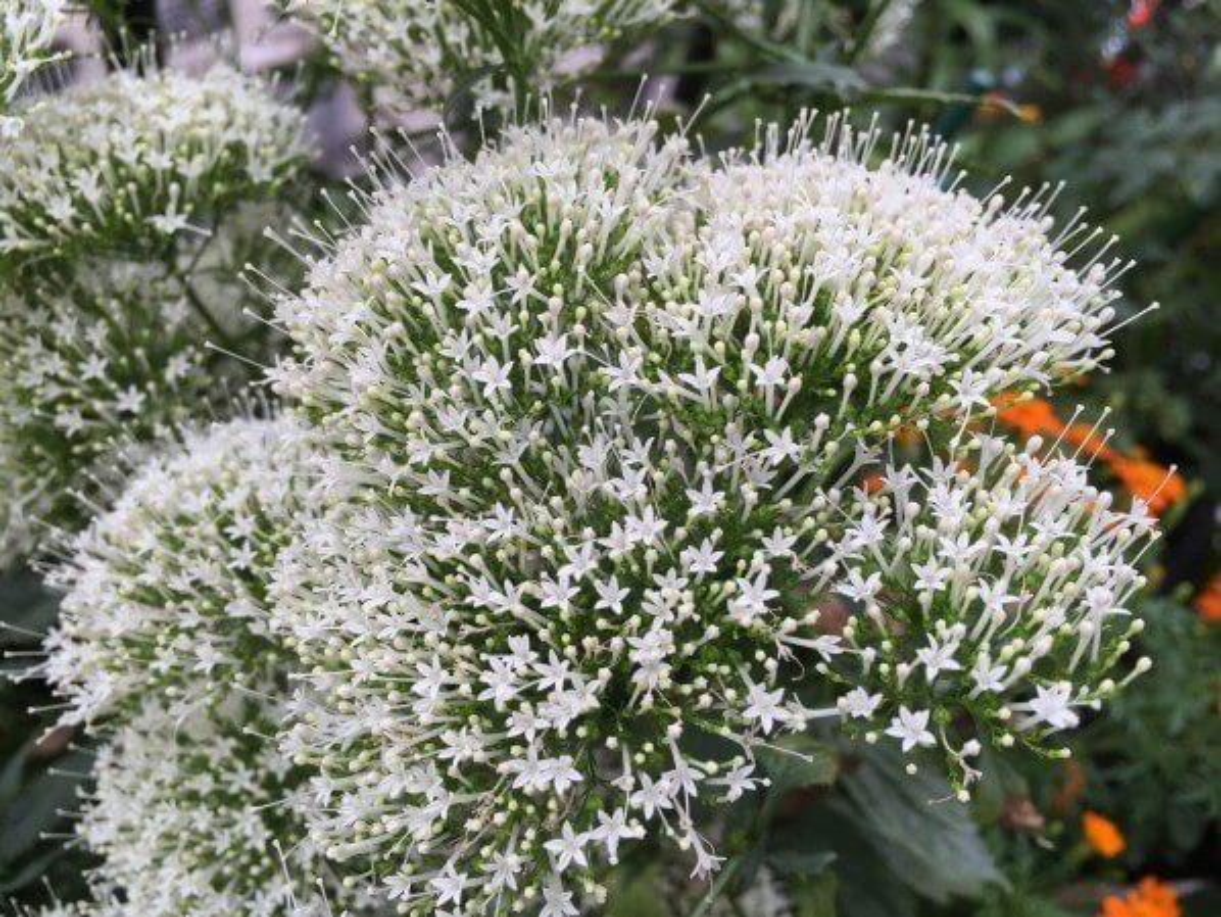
width (the sunlit flower cluster at (983, 599)) (cm)	3.6
object length the flower head dome at (617, 476) (cm)	10.6
estimated depth of the flower head dome at (617, 476) (cm)	22.2
shallower of the sunlit flower cluster at (983, 599) and the green leaf at (919, 828)	sunlit flower cluster
